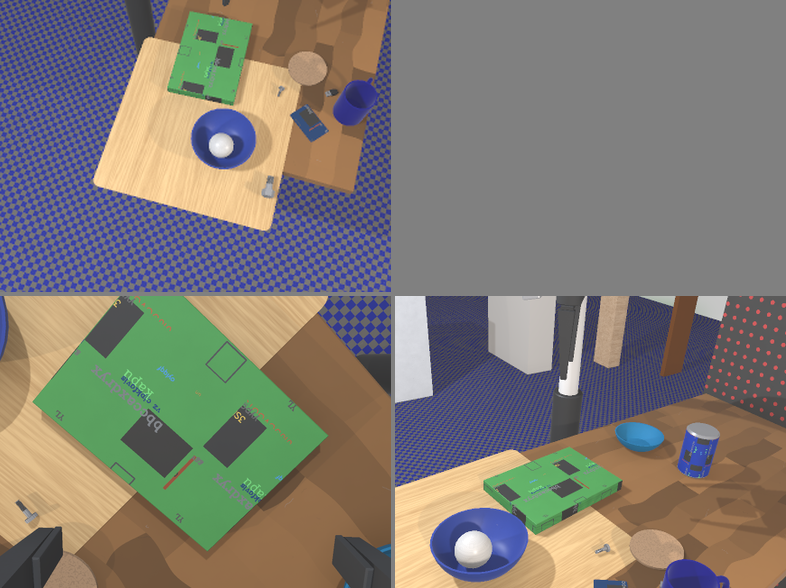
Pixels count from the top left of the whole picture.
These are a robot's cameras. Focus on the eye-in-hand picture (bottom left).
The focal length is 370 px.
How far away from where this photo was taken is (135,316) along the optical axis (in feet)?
1.089

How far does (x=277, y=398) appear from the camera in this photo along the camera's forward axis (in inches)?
13.92

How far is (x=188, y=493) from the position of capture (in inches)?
14.62

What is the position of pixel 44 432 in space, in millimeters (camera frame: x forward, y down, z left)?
(378, -10, 156)

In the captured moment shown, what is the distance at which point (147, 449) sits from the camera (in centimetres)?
36.0

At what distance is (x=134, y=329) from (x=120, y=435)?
99 mm

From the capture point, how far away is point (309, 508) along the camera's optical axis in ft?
1.337

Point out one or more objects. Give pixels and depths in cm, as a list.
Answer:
- bolt (26, 512): 38.6 cm
- box (179, 414): 35.3 cm

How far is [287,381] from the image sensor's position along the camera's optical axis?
14.81 inches

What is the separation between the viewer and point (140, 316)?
0.332 m

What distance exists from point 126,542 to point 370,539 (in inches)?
10.44

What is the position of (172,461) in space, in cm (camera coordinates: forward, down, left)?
(36.3, 1.9, 2.2)

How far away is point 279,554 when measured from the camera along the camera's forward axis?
0.418 metres

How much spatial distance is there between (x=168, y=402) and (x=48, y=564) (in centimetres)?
25.2
